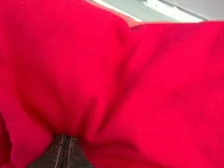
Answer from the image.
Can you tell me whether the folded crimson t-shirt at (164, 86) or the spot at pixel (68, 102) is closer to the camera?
the spot at pixel (68, 102)

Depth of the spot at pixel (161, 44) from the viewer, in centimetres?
approx. 17.0 centimetres

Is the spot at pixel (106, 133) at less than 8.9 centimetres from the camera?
nope

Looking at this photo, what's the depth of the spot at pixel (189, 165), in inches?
approx. 5.7 inches

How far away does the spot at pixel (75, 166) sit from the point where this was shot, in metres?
approx. 0.093 metres

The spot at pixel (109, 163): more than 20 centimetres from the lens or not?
nope

